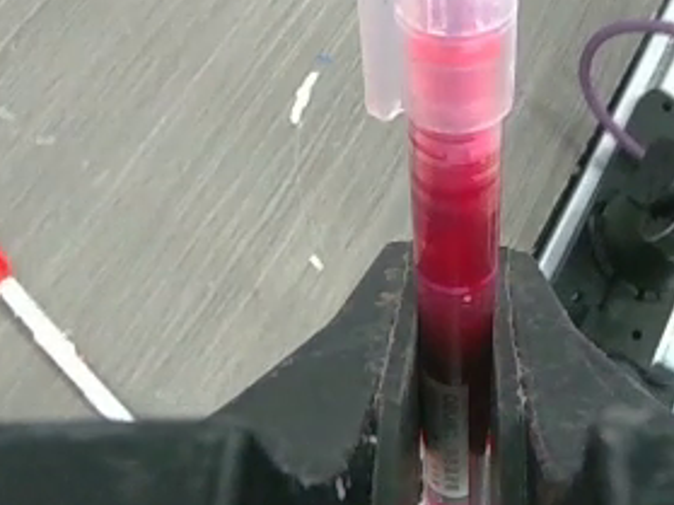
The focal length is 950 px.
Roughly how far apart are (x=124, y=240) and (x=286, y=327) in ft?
0.291

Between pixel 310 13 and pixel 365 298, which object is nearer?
pixel 365 298

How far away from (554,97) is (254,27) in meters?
0.180

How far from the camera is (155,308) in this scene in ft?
1.545

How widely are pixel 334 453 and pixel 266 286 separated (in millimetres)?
414

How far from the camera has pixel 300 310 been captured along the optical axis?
1.596ft

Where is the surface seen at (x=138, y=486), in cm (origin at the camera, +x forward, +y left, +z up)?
(3.7, 0.7, -0.8)

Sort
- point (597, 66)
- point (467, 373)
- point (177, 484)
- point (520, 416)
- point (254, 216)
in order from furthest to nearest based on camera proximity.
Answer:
1. point (597, 66)
2. point (254, 216)
3. point (467, 373)
4. point (520, 416)
5. point (177, 484)

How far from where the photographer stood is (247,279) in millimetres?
485

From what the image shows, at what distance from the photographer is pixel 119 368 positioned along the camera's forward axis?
46.0cm

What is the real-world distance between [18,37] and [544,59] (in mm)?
292

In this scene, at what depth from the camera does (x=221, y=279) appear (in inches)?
18.95

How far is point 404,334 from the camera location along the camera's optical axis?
111mm

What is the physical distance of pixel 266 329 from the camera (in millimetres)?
480

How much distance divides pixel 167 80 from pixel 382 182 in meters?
0.124

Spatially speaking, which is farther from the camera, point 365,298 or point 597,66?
point 597,66

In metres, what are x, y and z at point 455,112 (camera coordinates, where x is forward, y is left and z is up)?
(0.091, -0.011, 0.014)

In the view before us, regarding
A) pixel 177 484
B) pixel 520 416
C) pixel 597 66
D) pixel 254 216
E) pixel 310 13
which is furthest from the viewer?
pixel 597 66

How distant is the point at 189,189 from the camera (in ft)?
1.602

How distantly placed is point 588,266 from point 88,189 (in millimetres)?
266

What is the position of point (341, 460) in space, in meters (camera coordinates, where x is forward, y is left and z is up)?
(0.072, -0.001, -0.015)

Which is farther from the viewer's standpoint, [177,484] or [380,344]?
[380,344]

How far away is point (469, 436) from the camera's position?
12.2cm
